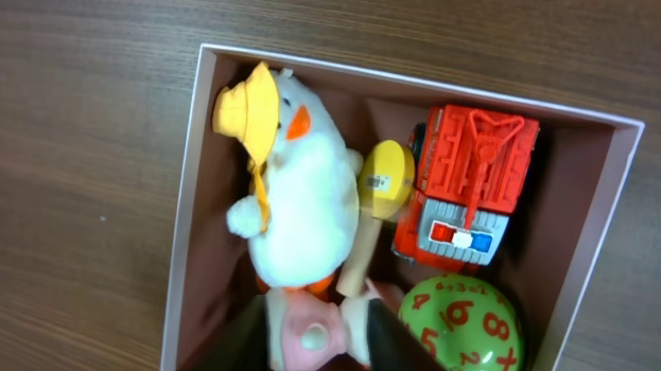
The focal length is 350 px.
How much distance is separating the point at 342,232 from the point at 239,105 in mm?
86

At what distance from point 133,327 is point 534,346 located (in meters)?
0.308

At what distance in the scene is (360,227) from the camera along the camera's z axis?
21.5cm

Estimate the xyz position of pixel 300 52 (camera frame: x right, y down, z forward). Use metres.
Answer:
(-0.021, -0.095, 0.245)

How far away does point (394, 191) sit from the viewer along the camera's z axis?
203 millimetres

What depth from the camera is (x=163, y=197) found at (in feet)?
0.910

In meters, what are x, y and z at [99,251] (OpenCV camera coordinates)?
(-0.202, 0.058, 0.295)

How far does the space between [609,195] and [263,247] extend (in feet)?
0.539

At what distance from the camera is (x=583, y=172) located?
161mm

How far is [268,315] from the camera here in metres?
0.213

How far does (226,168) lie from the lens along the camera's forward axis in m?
0.206

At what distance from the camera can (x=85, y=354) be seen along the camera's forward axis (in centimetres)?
31.3

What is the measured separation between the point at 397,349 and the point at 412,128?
0.604 ft

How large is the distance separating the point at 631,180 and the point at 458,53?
13.7 centimetres

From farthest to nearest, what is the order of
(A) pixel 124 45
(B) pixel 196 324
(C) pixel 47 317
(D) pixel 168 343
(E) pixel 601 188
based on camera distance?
1. (C) pixel 47 317
2. (A) pixel 124 45
3. (B) pixel 196 324
4. (D) pixel 168 343
5. (E) pixel 601 188

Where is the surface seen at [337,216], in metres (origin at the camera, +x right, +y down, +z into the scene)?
(0.004, 0.017, 0.190)

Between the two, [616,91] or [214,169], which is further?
[616,91]

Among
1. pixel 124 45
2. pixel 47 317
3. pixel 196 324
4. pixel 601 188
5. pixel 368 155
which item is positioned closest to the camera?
pixel 601 188

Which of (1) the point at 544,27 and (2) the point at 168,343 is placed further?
(1) the point at 544,27

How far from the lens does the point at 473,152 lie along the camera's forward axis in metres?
0.163

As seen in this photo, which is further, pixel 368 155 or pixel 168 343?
pixel 368 155

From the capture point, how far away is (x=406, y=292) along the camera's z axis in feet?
0.827

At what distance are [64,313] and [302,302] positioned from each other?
252 mm
